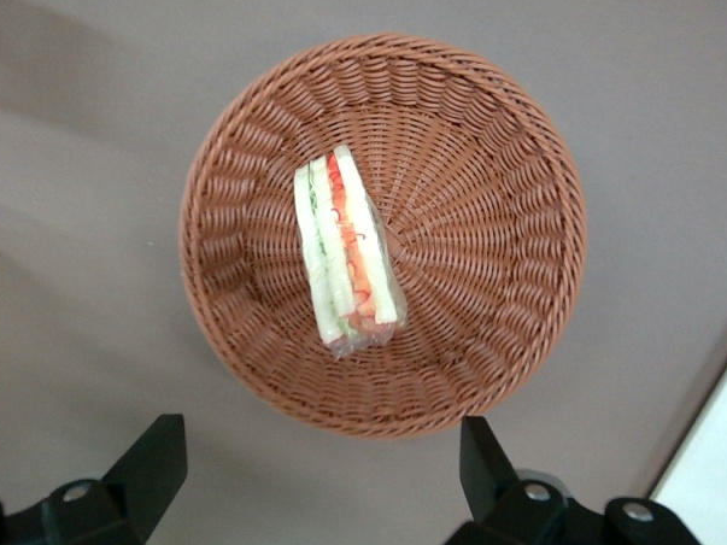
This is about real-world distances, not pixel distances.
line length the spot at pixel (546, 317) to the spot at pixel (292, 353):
7.9in.
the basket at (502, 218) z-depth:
14.6in.
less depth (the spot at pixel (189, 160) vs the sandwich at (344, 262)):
The sandwich at (344, 262).
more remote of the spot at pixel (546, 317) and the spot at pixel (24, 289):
The spot at pixel (24, 289).
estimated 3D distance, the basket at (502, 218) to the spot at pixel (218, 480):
13.6in.
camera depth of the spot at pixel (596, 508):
16.8in.
